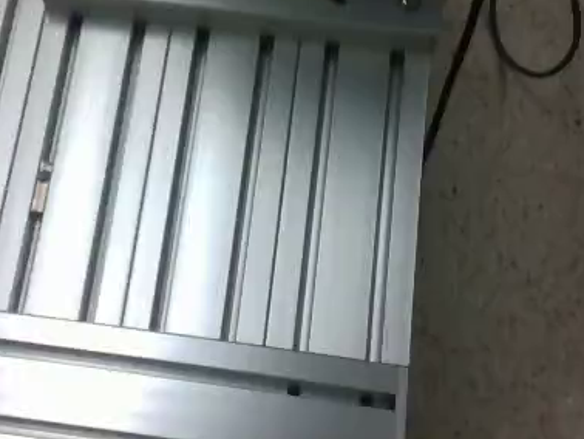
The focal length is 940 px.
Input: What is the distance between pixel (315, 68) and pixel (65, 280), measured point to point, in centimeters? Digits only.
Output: 14.7
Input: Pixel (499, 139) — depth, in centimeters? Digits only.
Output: 134.2
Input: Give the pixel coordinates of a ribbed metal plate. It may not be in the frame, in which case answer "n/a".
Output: (187, 190)
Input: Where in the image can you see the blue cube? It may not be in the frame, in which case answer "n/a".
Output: n/a
